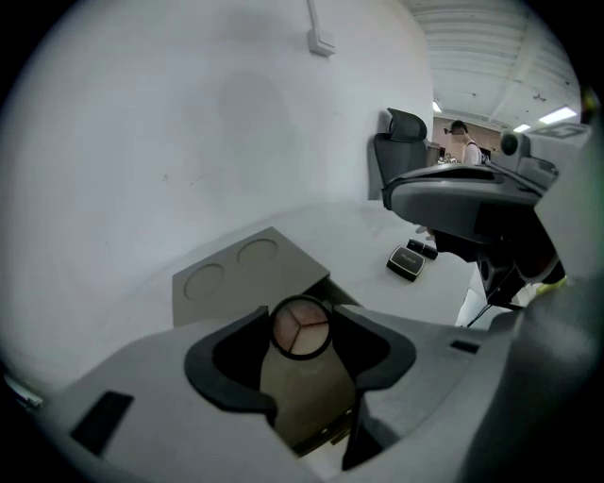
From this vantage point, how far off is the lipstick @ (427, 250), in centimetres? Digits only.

25.6

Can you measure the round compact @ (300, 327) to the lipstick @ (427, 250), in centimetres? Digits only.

33.2

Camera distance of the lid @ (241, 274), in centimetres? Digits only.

21.5

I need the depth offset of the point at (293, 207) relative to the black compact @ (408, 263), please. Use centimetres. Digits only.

26.4

